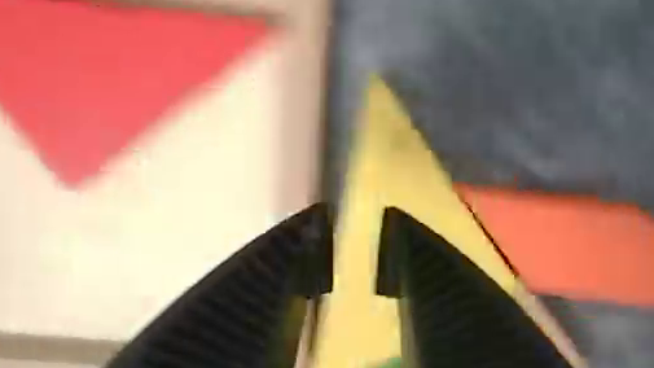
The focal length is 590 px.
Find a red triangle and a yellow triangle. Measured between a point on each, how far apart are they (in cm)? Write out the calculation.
Red triangle: at (82, 74), depth ≈ 15.6 cm
Yellow triangle: at (396, 171), depth ≈ 16.0 cm
Offset across the image ≈ 8.8 cm
Depth offset = 16.0 - 15.6 = 0.4 cm
Distance = sqrt(offset across the image^2 + depth offset^2) = sqrt(8.8^2 + 0.4^2) = 8.8 cm
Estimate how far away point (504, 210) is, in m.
0.156
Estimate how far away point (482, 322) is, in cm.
9.4
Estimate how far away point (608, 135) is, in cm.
15.5
